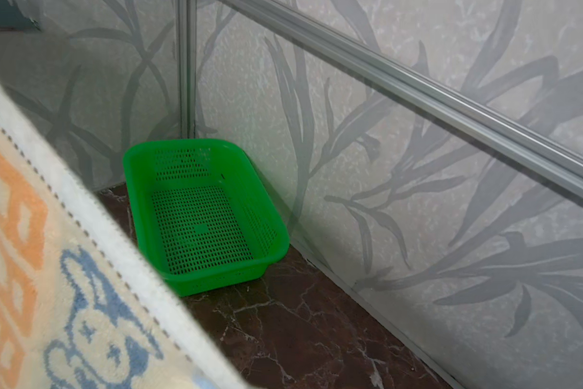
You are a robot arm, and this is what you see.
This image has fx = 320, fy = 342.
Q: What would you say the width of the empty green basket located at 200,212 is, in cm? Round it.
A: About 27 cm
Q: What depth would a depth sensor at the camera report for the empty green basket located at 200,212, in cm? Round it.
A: About 75 cm
